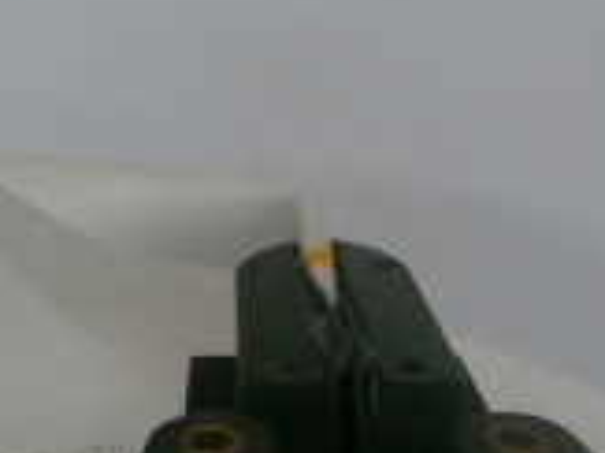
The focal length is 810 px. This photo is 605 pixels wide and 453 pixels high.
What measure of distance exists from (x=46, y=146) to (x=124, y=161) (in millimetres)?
23

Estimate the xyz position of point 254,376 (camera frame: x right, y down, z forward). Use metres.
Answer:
(-0.005, 0.015, 0.081)

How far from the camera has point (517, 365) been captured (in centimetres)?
16.3

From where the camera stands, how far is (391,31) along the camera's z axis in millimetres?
210

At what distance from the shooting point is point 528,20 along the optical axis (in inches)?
8.11

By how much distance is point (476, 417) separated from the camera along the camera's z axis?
3.08 inches

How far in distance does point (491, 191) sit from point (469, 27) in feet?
0.157

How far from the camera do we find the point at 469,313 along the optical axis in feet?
0.556

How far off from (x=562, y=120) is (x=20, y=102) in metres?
0.137

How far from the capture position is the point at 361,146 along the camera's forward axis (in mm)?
193

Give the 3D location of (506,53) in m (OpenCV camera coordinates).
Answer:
(0.049, -0.042, 0.202)

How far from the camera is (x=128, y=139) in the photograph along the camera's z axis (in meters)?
0.202

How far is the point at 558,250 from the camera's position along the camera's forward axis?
174 millimetres

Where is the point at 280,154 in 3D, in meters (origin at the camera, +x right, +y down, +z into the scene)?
(-0.006, -0.017, 0.195)

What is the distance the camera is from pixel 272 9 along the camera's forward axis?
21.8 centimetres

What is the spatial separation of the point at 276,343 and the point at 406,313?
1.7 centimetres
